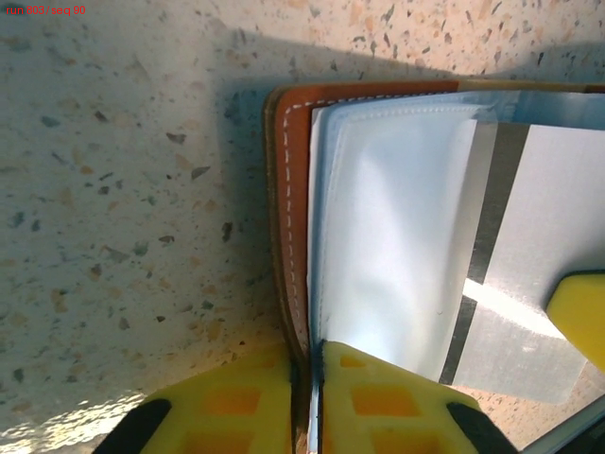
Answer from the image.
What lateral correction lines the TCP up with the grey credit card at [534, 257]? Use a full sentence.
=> Compared with the fingertips, the grey credit card at [534, 257] sits off to the side by 63 mm to the right.
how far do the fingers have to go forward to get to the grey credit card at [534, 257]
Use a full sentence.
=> The along-axis distance from the fingertips to the grey credit card at [534, 257] works out to 21 mm.
